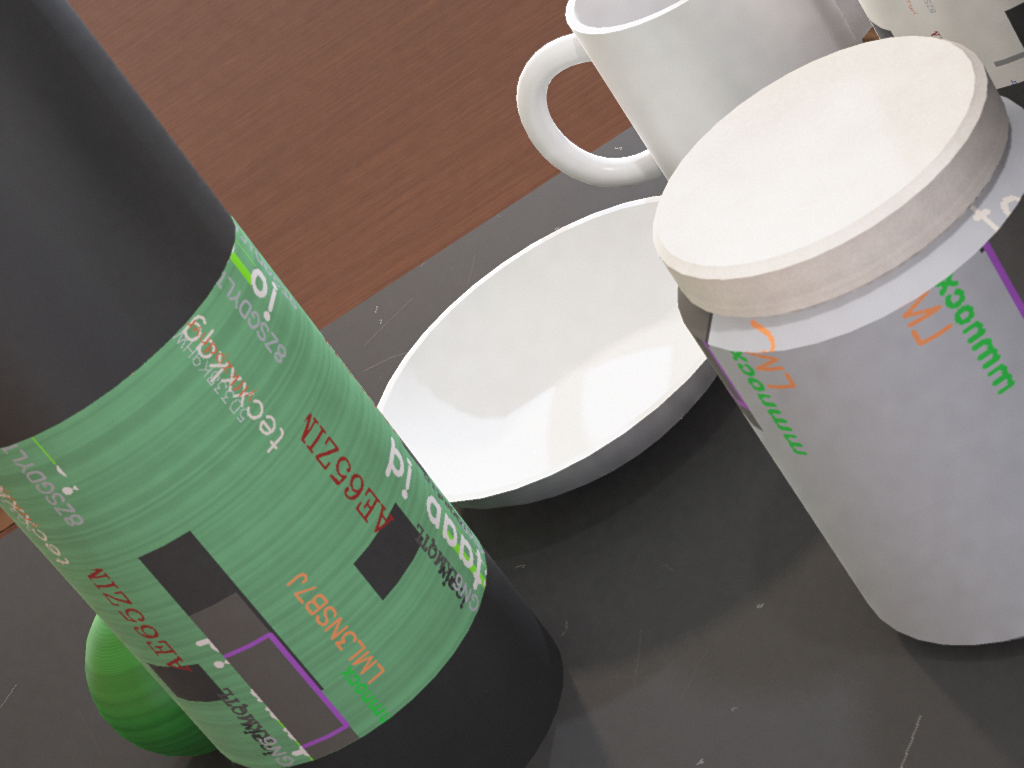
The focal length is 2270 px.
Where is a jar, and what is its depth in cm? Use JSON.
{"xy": [875, 316], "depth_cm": 47.0}
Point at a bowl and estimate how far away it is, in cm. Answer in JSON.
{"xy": [551, 366], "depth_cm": 73.2}
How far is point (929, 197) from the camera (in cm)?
46.4
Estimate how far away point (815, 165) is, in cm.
49.0
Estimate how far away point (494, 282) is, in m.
0.748
